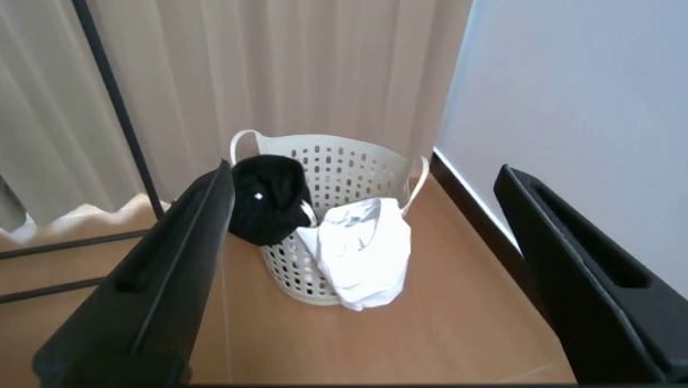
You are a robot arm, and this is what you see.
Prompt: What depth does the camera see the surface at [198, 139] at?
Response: Depth: 1.146 meters.

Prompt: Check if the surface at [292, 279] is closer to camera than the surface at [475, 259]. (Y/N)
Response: Y.

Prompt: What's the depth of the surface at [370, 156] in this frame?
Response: I'd say 1.016 meters.

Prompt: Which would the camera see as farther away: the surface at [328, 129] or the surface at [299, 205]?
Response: The surface at [328, 129] is farther.

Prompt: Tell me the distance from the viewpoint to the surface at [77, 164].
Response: 1.023 meters or so.

